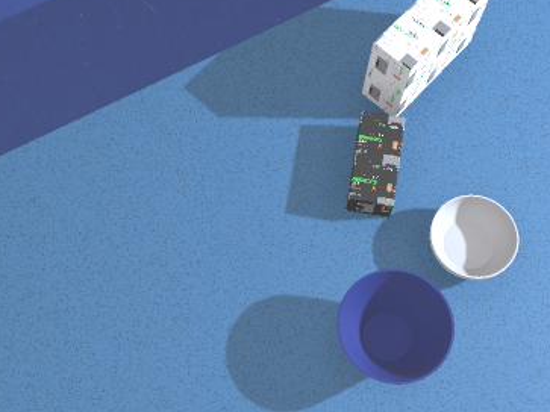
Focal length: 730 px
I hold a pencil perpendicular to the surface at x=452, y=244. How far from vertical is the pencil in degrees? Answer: 1
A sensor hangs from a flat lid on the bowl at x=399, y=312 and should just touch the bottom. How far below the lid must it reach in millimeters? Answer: 53
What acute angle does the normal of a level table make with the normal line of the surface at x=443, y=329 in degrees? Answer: 63
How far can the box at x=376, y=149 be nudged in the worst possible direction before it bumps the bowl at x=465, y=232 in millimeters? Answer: 44
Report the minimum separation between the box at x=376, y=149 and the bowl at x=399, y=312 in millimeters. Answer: 80
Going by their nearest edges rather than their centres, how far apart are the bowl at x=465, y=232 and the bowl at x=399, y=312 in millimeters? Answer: 40
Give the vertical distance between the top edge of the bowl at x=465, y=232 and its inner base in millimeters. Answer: 28
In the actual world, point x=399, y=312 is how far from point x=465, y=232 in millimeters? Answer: 121
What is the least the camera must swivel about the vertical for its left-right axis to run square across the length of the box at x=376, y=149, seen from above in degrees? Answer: 9
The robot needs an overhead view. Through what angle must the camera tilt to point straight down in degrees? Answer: 22
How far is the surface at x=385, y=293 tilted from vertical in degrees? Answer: 30
